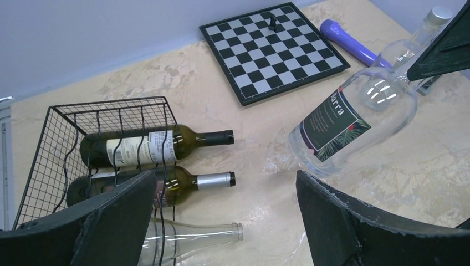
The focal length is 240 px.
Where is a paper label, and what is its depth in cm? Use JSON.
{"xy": [333, 124], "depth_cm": 30.3}
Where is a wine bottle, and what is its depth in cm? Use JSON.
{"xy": [185, 183], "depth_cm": 42.7}
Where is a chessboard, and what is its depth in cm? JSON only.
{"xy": [271, 61], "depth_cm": 63.5}
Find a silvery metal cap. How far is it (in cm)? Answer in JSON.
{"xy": [439, 16], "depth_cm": 38.8}
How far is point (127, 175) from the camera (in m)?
0.423
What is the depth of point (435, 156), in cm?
52.7
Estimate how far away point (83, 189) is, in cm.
40.7
